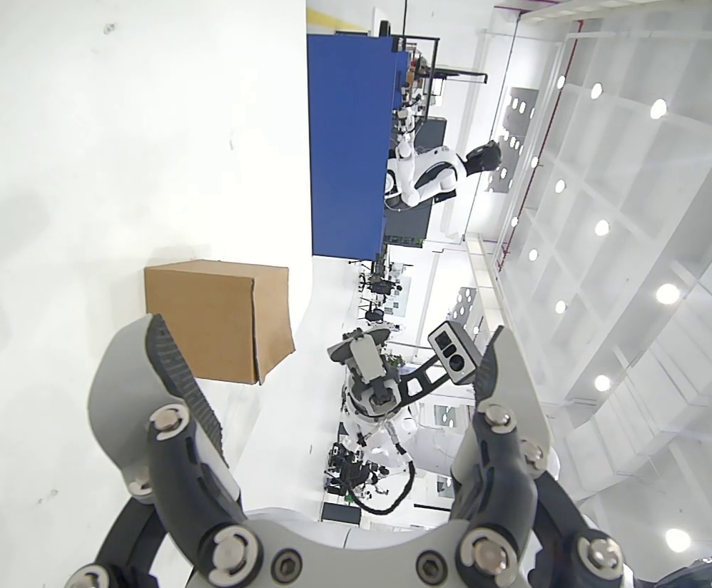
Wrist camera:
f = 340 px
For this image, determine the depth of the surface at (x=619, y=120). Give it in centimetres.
about 564.8 centimetres
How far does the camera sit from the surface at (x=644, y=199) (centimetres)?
about 503.5 centimetres
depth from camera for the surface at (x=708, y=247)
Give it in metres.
about 4.495 metres
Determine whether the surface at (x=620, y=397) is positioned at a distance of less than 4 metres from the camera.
no
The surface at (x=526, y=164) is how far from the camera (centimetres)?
about 762.6 centimetres
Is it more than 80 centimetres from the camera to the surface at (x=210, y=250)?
no
